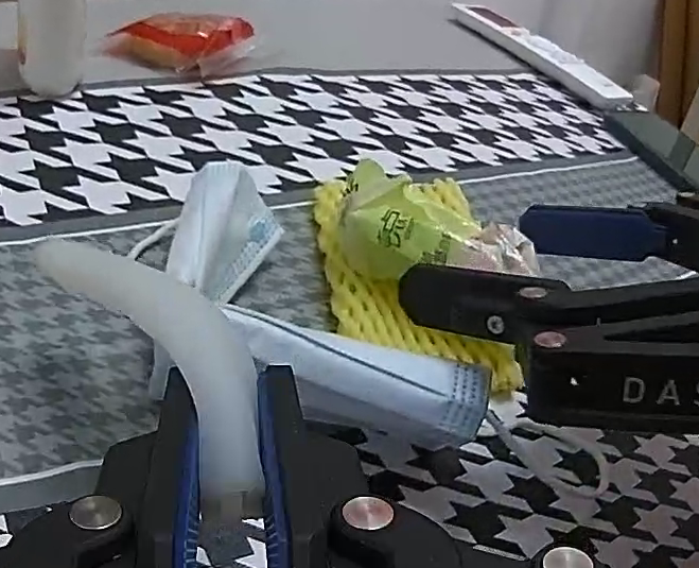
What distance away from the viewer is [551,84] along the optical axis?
509 millimetres

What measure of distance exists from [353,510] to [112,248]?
188mm

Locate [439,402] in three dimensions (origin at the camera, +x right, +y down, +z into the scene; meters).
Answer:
(0.025, 0.032, 0.173)

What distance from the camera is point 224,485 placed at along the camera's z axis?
10.8cm

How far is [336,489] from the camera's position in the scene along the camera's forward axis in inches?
3.66

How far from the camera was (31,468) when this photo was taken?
0.540ft

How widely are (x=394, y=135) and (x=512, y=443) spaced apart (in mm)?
205

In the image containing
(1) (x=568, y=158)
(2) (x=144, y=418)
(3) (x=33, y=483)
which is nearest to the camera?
(3) (x=33, y=483)

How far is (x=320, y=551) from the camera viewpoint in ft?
0.266

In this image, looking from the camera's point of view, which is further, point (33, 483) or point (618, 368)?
point (33, 483)

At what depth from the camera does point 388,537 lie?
8.0 cm

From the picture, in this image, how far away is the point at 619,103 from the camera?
48.9cm

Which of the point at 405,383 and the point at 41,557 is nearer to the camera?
the point at 41,557

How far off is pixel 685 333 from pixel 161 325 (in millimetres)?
113

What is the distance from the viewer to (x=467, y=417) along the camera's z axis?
6.84 inches

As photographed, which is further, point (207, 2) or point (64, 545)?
point (207, 2)

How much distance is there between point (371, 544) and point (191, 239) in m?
0.144

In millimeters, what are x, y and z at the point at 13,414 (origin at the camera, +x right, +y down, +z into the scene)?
(-99, 42, 175)

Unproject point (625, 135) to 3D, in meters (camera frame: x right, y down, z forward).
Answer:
(0.207, -0.102, 0.444)

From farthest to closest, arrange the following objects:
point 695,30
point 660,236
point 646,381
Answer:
point 695,30, point 660,236, point 646,381

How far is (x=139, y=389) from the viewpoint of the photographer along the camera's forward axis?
0.197 meters

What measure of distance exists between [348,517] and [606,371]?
0.073 m

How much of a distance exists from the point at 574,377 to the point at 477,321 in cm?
4.6
